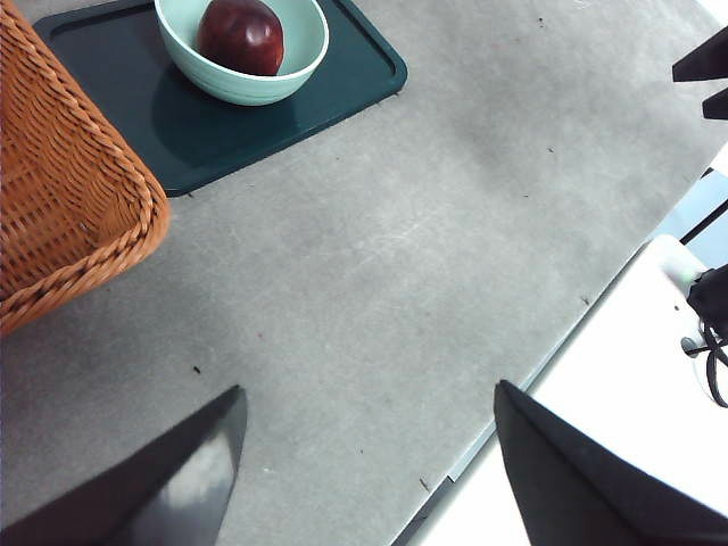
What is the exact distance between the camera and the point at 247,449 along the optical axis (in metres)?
0.302

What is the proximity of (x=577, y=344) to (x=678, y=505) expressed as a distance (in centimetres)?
37.4

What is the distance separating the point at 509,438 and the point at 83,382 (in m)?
0.259

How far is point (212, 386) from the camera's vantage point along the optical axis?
0.310 meters

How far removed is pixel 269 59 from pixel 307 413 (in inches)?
9.77

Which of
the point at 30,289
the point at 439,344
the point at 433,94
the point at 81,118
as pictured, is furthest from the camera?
the point at 433,94

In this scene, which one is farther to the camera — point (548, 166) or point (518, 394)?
point (548, 166)

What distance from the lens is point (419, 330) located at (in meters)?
0.376

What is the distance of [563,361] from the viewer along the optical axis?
41.2 cm

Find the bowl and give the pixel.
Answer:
(297, 67)

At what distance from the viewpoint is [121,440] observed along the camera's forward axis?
0.923ft

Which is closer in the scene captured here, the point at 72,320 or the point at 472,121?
the point at 72,320

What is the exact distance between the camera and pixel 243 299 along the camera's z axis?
1.109 feet

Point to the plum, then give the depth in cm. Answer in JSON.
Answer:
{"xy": [240, 35], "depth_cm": 35.4}

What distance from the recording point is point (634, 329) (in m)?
0.453

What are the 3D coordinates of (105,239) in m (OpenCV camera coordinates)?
(-0.154, -0.020, 0.299)

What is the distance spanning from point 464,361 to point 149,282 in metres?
0.222

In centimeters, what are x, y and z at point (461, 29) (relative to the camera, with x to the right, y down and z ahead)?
(9.2, -25.6, 54.2)

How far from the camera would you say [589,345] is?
42.8cm
